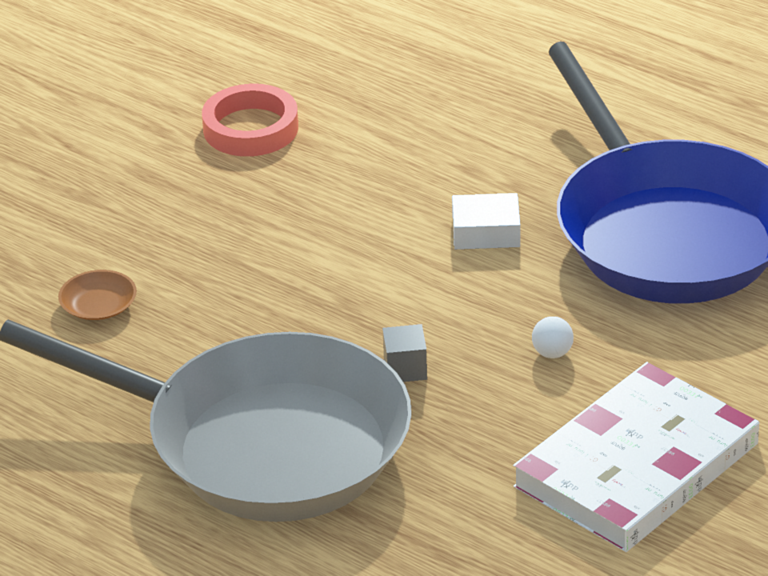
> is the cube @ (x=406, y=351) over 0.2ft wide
no
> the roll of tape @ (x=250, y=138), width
0.3ft
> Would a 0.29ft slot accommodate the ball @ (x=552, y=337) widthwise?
yes
